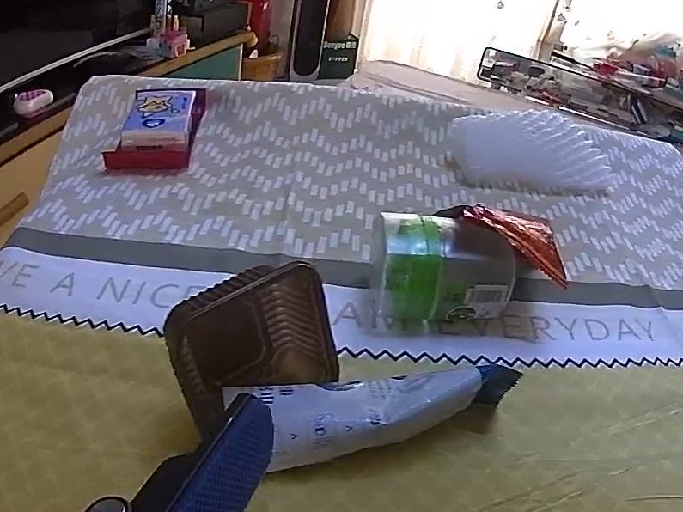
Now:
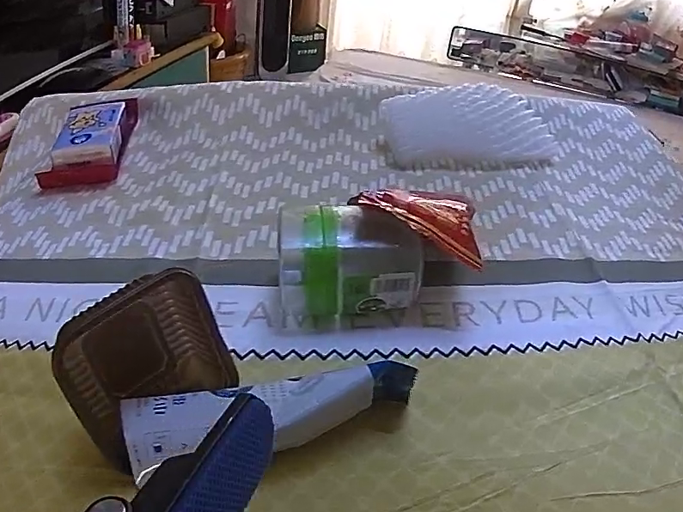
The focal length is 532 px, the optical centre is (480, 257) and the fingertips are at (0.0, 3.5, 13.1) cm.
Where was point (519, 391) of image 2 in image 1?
[594, 401]
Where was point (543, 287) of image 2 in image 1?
[609, 309]
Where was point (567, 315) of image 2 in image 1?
[631, 336]
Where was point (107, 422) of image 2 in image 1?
[204, 408]
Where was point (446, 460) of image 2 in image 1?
[534, 461]
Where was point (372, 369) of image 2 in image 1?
[481, 372]
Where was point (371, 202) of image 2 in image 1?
[474, 216]
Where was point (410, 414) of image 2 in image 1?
[499, 417]
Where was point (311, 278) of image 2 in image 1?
[412, 283]
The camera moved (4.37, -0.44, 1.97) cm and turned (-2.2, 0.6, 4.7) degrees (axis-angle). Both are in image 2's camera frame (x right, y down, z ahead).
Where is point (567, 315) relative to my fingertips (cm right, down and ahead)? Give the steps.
In image 1: (631, 336)
Lens distortion: too large to triangulate
Depth by eye ≈ 30.2 cm
Right of the camera = (x − centre x) × depth ÷ focal length = (567 − 480) × 30.2 ÷ 532 = 4.9 cm
Down from the camera = (y − centre y) × depth ÷ focal length = (315 − 257) × 30.2 ÷ 532 = 3.3 cm
Offset = (right, down, depth) − fingertips = (4.9, 3.3, 30.2) − (0.0, 3.5, 13.1) = (4.9, -0.2, 17.1) cm
Is that point where the fingertips would close? no
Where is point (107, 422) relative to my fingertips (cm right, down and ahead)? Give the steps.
In image 1: (204, 408)
Lens distortion: too large to triangulate
Depth by eye ≈ 16.2 cm
Right of the camera ≈ -14.6 cm
Down from the camera ≈ 6.4 cm
Offset = (right, down, depth) − fingertips = (-14.6, 6.4, 16.2) − (0.0, 3.5, 13.1) = (-14.6, 2.9, 3.1) cm
Is that point where the fingertips would close? no
